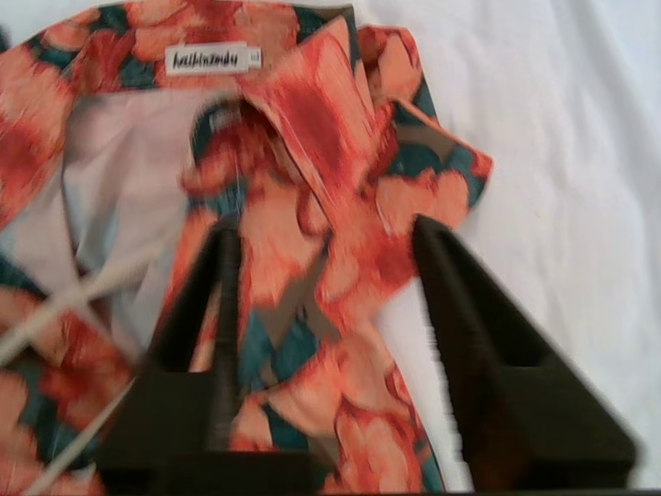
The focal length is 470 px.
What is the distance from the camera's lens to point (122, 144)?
27.0 centimetres

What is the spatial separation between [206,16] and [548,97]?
21.3 cm

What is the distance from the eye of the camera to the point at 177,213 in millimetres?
265

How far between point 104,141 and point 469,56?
0.753 feet

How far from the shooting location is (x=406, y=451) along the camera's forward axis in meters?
0.295

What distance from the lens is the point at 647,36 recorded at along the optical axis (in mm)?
303

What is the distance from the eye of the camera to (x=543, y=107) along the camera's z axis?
30.0cm

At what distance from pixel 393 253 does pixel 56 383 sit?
19.7 centimetres

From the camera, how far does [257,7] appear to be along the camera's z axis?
25.6 centimetres

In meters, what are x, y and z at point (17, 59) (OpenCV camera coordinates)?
(-0.167, -0.101, 0.233)

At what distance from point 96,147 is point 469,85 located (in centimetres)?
23.2

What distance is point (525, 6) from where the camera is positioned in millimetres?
294

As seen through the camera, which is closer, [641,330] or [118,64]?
[118,64]

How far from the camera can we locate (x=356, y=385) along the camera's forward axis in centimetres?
29.2

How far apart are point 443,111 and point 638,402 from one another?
23.6 cm

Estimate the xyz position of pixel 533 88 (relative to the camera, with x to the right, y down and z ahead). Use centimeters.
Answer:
(12.5, -9.9, 29.8)

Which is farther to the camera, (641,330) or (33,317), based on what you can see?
(641,330)

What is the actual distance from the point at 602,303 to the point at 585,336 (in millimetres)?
24

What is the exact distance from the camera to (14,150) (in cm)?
23.6

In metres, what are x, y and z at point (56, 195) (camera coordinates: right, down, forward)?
(-0.159, -0.030, 0.256)
